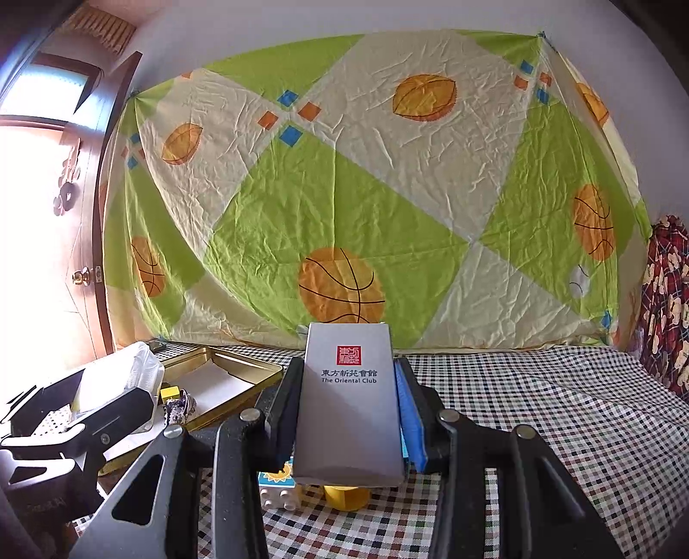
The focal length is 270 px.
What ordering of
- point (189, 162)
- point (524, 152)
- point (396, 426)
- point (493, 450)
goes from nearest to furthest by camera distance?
point (493, 450) → point (396, 426) → point (524, 152) → point (189, 162)

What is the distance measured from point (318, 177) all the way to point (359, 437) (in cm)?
44.5

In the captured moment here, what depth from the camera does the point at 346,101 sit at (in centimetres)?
41.1

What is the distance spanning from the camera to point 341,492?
156 mm

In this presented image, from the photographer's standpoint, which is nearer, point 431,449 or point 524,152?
point 431,449

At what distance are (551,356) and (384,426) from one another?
46.5 cm

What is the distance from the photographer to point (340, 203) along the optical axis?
44.3cm

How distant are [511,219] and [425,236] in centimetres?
17.0

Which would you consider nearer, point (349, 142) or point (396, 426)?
point (396, 426)

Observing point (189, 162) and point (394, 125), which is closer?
point (394, 125)

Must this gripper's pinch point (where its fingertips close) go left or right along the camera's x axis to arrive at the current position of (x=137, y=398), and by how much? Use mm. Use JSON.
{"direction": "left", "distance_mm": 103}

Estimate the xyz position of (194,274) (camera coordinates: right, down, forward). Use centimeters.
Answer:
(-35.5, -5.0, 53.9)

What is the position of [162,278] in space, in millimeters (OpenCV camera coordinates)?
(-463, -43, 545)

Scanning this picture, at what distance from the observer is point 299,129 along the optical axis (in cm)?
43.3

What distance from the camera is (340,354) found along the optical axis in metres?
0.118

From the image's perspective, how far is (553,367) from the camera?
13.29 inches

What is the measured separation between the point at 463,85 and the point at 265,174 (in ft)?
1.458

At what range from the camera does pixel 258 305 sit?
51.5 centimetres

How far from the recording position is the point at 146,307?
56.1 centimetres

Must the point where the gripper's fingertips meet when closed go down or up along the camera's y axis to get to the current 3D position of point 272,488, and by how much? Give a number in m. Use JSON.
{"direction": "down", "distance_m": 0.110}

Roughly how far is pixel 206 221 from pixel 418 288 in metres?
0.447

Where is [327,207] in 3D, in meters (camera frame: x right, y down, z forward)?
(-0.035, -0.155, 0.447)

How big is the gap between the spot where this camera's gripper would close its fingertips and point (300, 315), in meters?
0.373

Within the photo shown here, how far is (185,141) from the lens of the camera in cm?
47.2

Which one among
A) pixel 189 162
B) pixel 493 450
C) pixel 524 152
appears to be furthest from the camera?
pixel 189 162

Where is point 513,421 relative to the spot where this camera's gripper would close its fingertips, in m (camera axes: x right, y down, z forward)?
(0.198, 0.113, 0.116)

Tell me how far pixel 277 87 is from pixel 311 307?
0.480 metres
